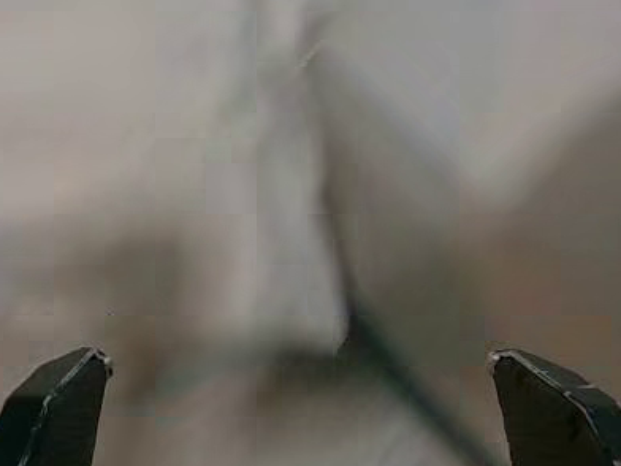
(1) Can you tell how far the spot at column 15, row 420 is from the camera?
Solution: About 0.077 m from the camera.
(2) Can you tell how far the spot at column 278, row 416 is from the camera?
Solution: About 0.714 m from the camera.
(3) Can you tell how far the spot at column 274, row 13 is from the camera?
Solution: About 0.279 m from the camera.
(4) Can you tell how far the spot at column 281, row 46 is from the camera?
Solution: About 0.285 m from the camera.
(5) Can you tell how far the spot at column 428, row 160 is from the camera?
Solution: About 0.367 m from the camera.
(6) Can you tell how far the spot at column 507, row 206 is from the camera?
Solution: About 0.357 m from the camera.
